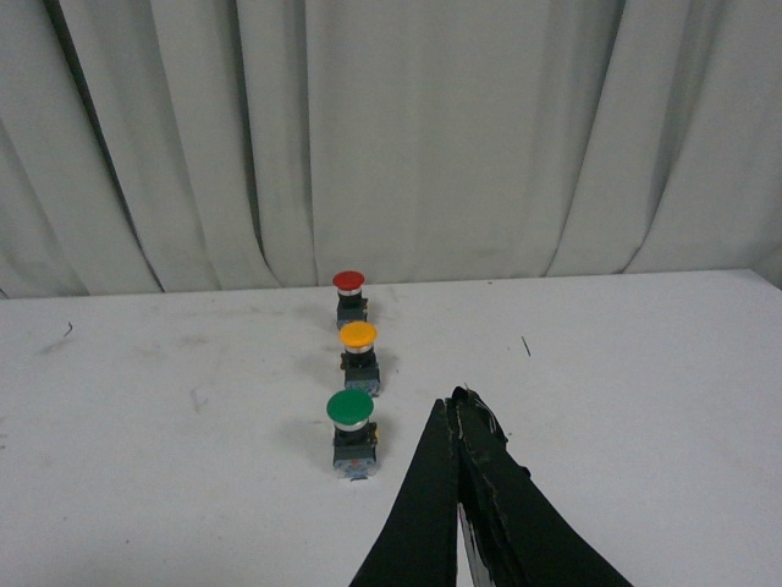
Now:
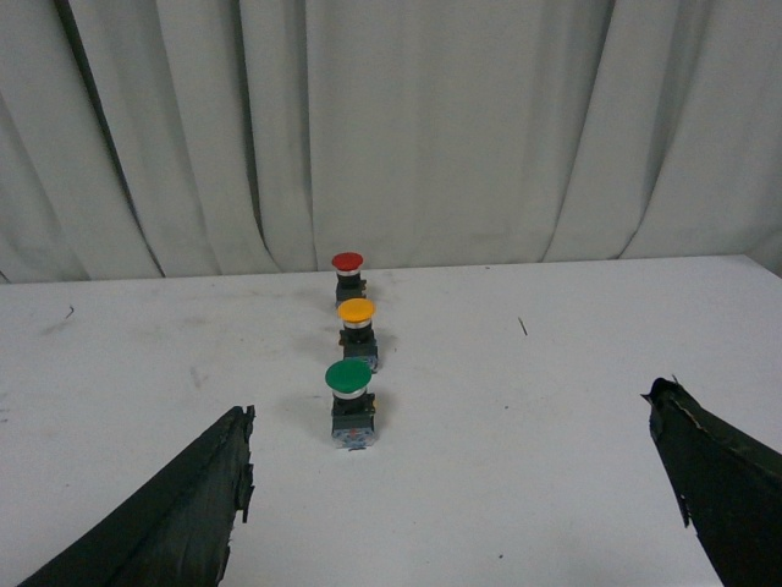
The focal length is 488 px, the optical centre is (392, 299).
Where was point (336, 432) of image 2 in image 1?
[338, 462]
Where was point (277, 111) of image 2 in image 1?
[277, 129]
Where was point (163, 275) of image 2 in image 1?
[162, 290]
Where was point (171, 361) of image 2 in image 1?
[171, 383]
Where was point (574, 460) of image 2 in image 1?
[579, 491]
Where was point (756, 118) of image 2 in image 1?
[764, 133]
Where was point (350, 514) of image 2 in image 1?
[352, 549]
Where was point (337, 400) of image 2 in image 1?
[339, 431]
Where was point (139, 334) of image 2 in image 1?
[139, 354]
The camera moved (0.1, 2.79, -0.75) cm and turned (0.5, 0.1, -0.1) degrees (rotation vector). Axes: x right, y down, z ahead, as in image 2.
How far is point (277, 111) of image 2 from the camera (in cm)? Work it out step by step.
Match in image 1: (277, 129)
Lens distortion: small
With the camera's turn undone = (277, 129) rotated by (-0.5, -0.1, 0.1) degrees = (277, 133)
Parallax in y = 133 − 111 = 22 px
Pixels from centre = 133 − 299 = -166 px
Depth = (focal length × move down − pixels from centre × move ahead) / parallax = (488 × 2.79 − (-166) × (-0.75)) / 22 = (1361.52 − 124.5) / 22 = 1237.02 / 22 = 56.2 cm
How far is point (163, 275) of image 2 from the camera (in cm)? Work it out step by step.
Match in image 1: (162, 290)
Lens distortion: small
With the camera's turn undone = (162, 290) rotated by (-0.5, -0.1, 0.1) degrees = (161, 294)
Parallax in y = 294 − 275 = 19 px
Pixels from centre = 294 − 299 = -5 px
Depth = (focal length × move down − pixels from centre × move ahead) / parallax = (488 × 2.79 − (-5) × (-0.75)) / 19 = (1361.52 − 3.75) / 19 = 1357.77 / 19 = 71.5 cm
